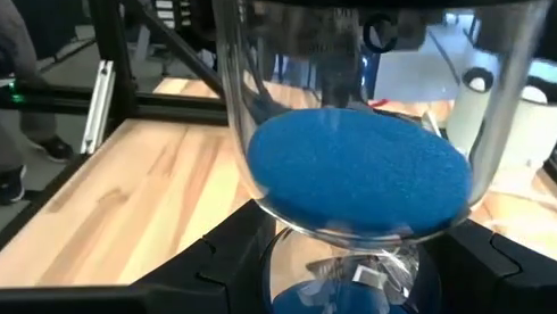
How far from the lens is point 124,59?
0.613 metres

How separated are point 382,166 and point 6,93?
81.4cm

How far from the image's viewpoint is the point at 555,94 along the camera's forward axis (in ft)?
1.520

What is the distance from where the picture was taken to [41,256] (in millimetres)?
419

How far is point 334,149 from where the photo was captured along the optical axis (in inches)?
2.47

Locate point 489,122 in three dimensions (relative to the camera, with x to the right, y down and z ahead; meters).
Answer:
(0.037, -0.006, 0.061)

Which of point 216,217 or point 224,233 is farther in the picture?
point 216,217

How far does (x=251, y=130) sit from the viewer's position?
0.071 m

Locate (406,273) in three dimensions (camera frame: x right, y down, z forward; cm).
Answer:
(2.7, 2.5, 7.6)

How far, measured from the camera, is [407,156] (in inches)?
2.41

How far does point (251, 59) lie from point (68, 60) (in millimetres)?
3439

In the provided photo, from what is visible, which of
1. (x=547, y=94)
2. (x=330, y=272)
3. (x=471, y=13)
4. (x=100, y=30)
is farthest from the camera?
(x=100, y=30)

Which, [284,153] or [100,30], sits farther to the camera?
[100,30]

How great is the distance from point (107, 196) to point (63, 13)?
10.655 ft

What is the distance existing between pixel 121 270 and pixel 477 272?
1.345ft

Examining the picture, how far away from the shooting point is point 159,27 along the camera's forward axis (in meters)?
0.575

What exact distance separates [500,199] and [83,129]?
0.664 meters

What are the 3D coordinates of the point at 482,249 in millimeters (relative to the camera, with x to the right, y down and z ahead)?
(38, 17, 66)

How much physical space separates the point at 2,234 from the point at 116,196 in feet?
0.402

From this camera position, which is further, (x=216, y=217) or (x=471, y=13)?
(x=216, y=217)

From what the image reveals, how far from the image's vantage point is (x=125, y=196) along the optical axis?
0.503 m

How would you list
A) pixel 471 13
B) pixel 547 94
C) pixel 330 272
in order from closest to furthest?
pixel 471 13, pixel 330 272, pixel 547 94

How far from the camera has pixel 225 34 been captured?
0.215ft
